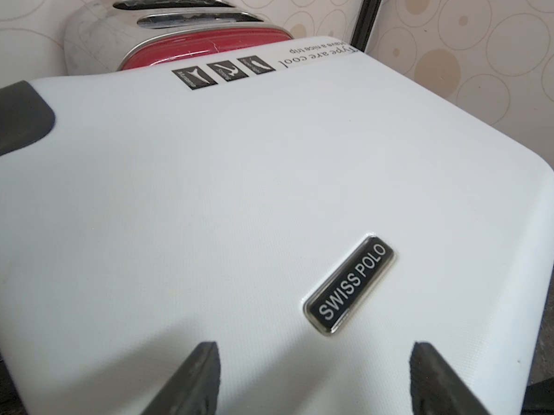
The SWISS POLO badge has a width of 1.5 cm.
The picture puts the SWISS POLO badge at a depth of 13.8 cm.
